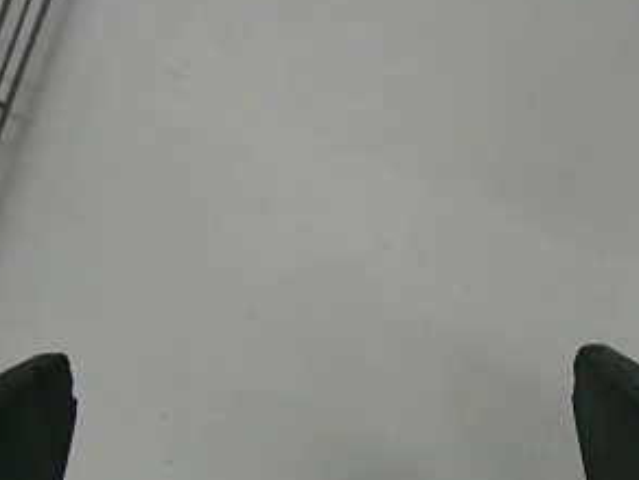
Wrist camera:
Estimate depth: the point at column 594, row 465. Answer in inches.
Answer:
approximately 5.3 inches
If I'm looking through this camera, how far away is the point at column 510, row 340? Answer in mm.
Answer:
approximately 314 millimetres
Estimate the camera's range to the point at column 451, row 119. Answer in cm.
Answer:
approximately 34.0 centimetres
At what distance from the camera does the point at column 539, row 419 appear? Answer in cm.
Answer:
approximately 30.5 centimetres
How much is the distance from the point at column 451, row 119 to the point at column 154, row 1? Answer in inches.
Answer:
approximately 6.8 inches
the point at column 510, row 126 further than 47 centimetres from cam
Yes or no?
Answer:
no
